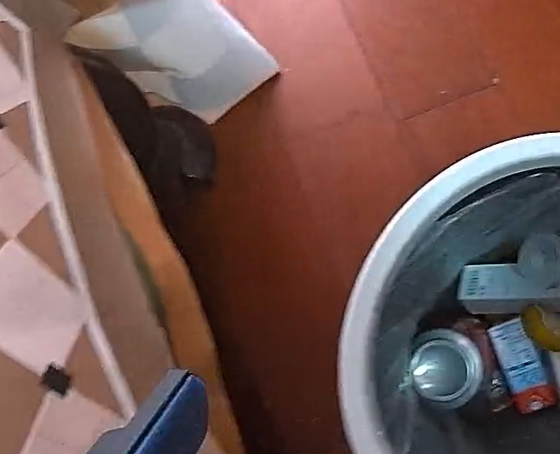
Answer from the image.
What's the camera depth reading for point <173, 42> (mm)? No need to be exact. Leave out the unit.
454
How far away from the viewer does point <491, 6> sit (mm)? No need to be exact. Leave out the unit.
539
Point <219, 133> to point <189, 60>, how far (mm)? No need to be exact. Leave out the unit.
123
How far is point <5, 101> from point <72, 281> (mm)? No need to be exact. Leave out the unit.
93
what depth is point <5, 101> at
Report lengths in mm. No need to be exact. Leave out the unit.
228
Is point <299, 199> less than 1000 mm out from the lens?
Yes
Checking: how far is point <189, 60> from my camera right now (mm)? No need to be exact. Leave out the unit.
484
